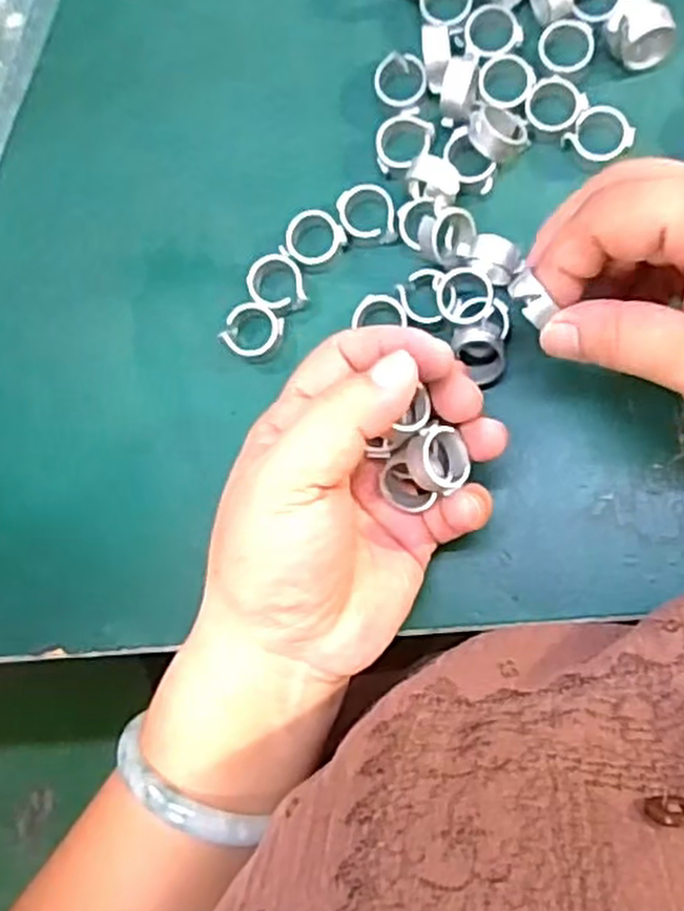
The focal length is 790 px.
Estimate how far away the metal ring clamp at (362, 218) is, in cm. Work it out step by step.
Edge pixels: (366, 183), (366, 244)
Physical size ≈ 2.3 cm
Size in the image = 244 - 183 = 61 px
Distance = focal length * physical size / size in the image = 790 * 2.3 / 61 = 29.8 cm
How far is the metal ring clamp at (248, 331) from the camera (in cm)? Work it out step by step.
Edge pixels: (226, 318), (280, 345)
Physical size ≈ 2.3 cm
Size in the image = sqrt((280 - 226)^2 + (345 - 318)^2) = 60 px
Distance = focal length * physical size / size in the image = 790 * 2.3 / 60 = 30.3 cm
